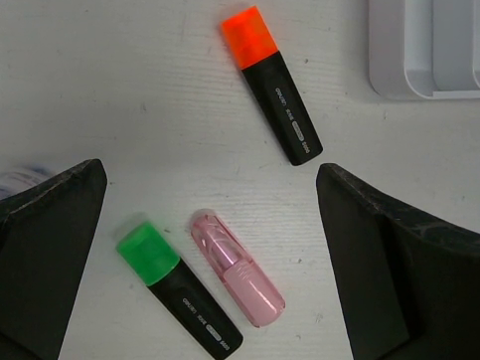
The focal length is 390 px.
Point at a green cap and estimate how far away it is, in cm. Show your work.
Location: (143, 248)
Endpoints: (130, 232), (166, 275)
Size in the image = sqrt((166 - 130)^2 + (275 - 232)^2) = 56 px
Actual size ≈ 3.4 cm
Depth = focal length * actual size / size in the image = 390 * 3.4 / 56 = 23.7 cm
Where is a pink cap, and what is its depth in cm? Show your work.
Location: (255, 294)
Endpoints: (197, 212), (273, 320)
Size in the image = sqrt((273 - 197)^2 + (320 - 212)^2) = 132 px
Actual size ≈ 8.7 cm
Depth = focal length * actual size / size in the image = 390 * 8.7 / 132 = 25.7 cm
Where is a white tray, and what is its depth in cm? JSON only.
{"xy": [459, 19], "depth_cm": 25.1}
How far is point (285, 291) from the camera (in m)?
0.27
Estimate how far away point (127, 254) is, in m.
0.24
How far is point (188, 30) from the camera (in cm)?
24.9
